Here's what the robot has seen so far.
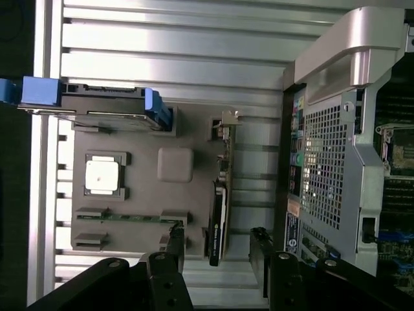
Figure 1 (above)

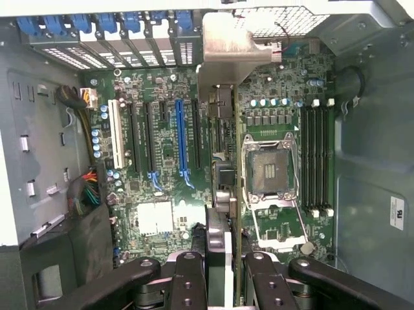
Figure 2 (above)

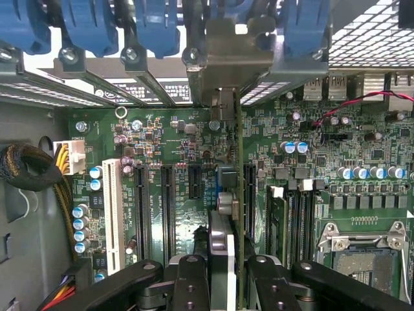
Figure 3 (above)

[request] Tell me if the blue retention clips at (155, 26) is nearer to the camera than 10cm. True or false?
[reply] True
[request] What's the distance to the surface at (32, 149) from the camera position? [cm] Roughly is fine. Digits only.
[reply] 15
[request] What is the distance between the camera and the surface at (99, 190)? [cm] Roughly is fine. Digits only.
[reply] 19
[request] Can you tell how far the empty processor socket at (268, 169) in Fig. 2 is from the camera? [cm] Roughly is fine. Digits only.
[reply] 34
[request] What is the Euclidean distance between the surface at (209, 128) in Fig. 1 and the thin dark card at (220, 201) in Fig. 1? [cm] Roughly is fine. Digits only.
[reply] 9
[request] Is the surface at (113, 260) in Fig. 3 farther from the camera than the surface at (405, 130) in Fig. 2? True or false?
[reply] False
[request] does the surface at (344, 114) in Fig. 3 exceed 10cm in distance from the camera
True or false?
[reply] True
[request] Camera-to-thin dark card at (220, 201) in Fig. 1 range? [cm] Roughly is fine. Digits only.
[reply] 28
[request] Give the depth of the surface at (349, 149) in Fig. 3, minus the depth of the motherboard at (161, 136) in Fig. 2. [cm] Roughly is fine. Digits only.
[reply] -13
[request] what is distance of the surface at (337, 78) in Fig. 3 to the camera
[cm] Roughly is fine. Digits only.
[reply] 18
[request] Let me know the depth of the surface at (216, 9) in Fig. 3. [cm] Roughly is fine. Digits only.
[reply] 7
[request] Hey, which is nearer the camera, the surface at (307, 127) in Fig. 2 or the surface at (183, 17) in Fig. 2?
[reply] surface at (183, 17) in Fig. 2
